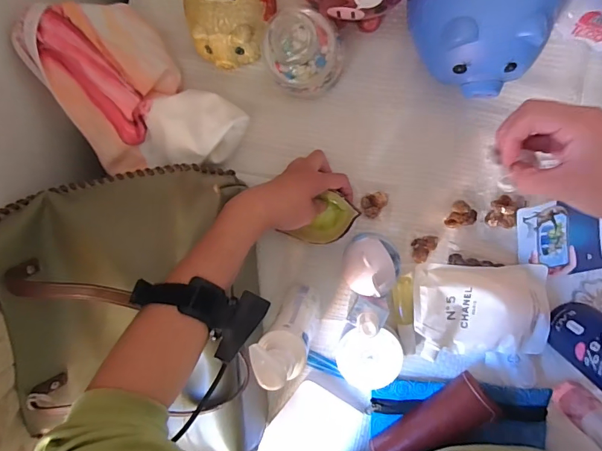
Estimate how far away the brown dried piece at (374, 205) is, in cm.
52.6
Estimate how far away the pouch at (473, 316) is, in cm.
50.3
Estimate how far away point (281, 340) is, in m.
0.429
